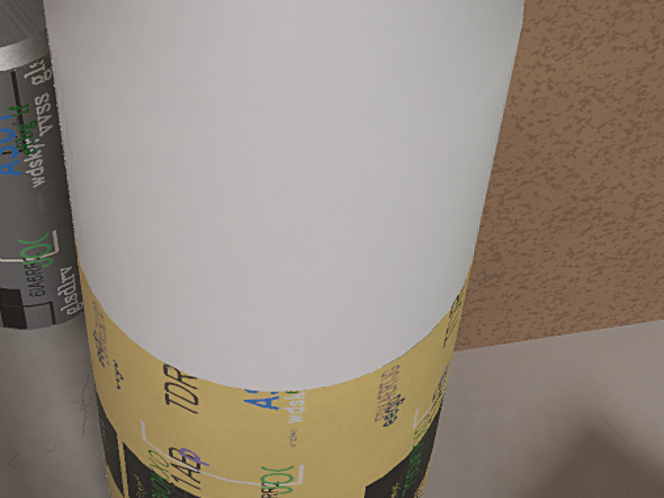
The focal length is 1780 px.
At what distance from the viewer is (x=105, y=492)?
521mm

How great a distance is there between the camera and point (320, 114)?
11.67 inches

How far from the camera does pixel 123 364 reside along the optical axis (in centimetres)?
38.6

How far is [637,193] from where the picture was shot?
19.49 inches

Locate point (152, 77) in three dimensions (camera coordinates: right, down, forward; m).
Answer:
(-0.030, -0.029, 0.299)

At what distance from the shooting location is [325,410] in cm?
37.7

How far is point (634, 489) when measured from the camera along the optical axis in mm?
530

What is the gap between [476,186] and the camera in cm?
34.3

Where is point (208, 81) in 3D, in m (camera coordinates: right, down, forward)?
(-0.020, -0.028, 0.295)

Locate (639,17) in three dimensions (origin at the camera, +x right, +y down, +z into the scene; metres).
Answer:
(0.074, -0.055, 0.428)

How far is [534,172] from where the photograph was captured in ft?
1.560

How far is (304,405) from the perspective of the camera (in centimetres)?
37.2
